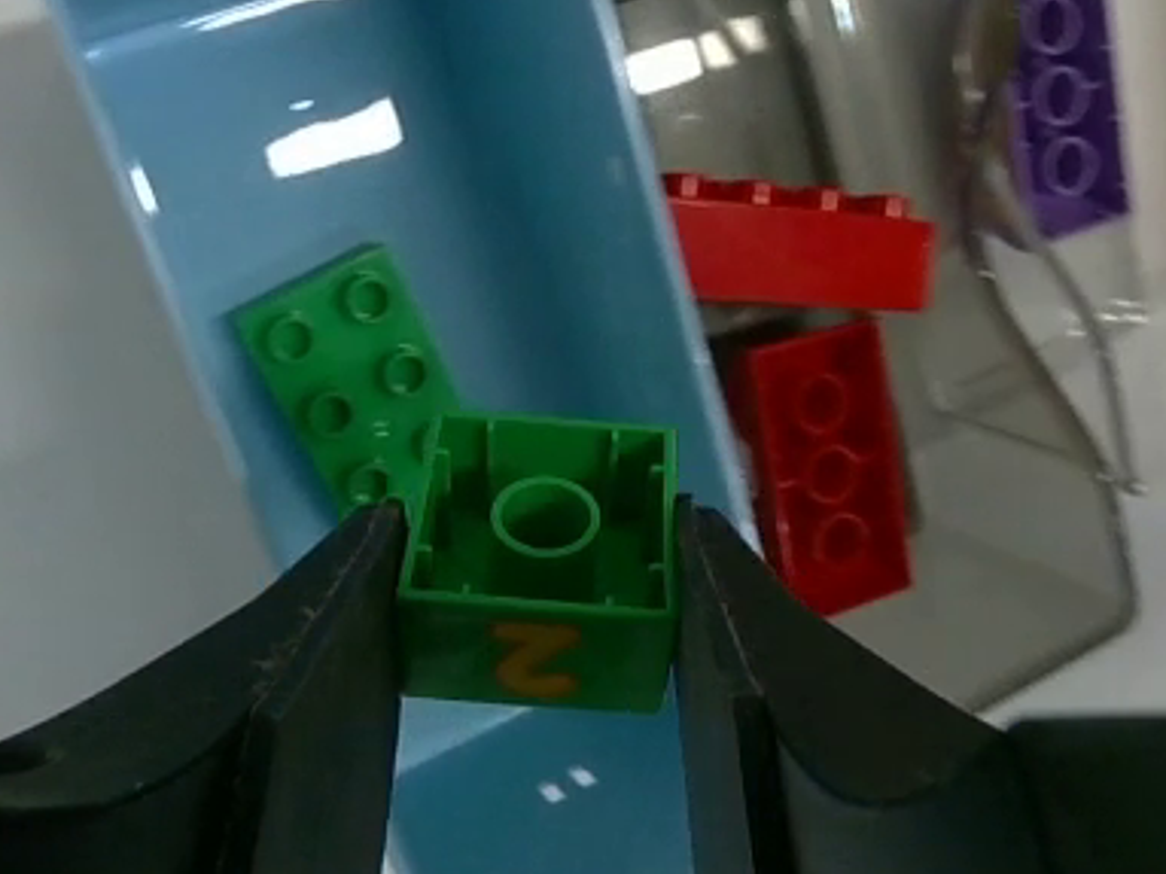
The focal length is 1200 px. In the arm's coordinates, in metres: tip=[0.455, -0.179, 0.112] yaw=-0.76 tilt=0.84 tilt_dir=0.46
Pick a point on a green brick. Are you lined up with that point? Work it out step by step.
Green brick: pixel (537, 580)
Where the gripper would land if lowered straight down: (538, 530)
Offset right in the picture ≈ -0.003 m
Offset up in the picture ≈ -0.004 m
Picture right, in the arm's axes = (cos(yaw), sin(yaw)) = (cos(-0.76), sin(-0.76)) = (0.725, -0.689)
Picture up, in the arm's axes = (-sin(yaw), cos(yaw)) = (0.689, 0.725)
Move = offset right · picture right + offset up · picture up = -0.003 · (0.725, -0.689) + (-0.004) · (0.689, 0.725) = (-0.005, -0.001) m
Goal = tip + move = (0.455, -0.179) + (-0.005, -0.001) = (0.450, -0.180) m
Distance to move = √((-0.005)² + (-0.001)²) = 0.005 m
Lined up (within 0.02 m)? 0.005 < 0.02, so yes
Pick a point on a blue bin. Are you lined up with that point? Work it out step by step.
Blue bin: pixel (382, 62)
Where the gripper would land if lowered straight down: (538, 530)
Offset right in the picture ≈ 0.000 m
Offset up in the picture ≈ 0.072 m
Picture right, in the arm's axes = (cos(yaw), sin(yaw)) = (cos(-0.76), sin(-0.76)) = (0.725, -0.689)
Picture up, in the arm's axes = (-sin(yaw), cos(yaw)) = (0.689, 0.725)
Move = offset right · picture right + offset up · picture up = 0.000 · (0.725, -0.689) + 0.072 · (0.689, 0.725) = (0.050, 0.052) m
Goal = tip + move = (0.455, -0.179) + (0.050, 0.052) = (0.505, -0.127) m
Distance to move = √(0.050² + 0.052²) = 0.072 m
Lined up (within 0.02 m)? 0.072 ≥ 0.02, so no
